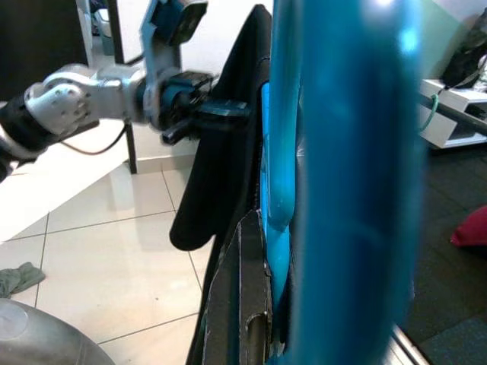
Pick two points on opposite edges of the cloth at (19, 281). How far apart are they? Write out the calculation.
Physical size ≈ 7.8 cm
Edges: (14, 269), (24, 290)
Apparent size = sqrt((24 - 14)^2 + (290 - 269)^2) = 23 px
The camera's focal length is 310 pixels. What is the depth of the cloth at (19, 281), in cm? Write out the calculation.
Distance = focal length * physical size / apparent size = 310 * 7.8 / 23 = 105.1 cm
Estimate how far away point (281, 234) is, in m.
0.074
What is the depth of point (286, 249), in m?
0.072
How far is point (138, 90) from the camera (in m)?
0.294
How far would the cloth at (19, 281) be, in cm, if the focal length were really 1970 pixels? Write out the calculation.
Distance = focal length * physical size / apparent size = 1970 * 7.8 / 23 = 668.1 cm
